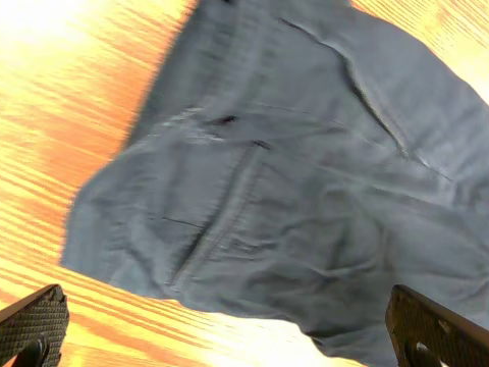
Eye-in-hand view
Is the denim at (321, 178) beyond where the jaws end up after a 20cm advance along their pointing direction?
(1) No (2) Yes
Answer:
(1) No
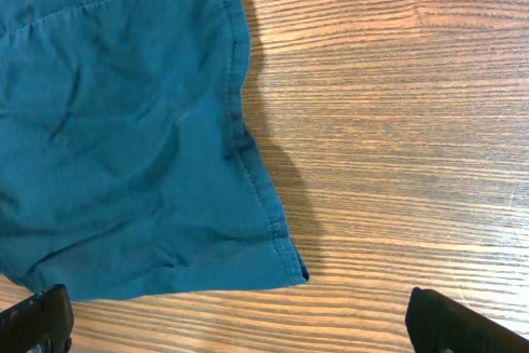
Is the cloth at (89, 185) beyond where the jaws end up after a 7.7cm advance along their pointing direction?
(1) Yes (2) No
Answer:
(1) Yes
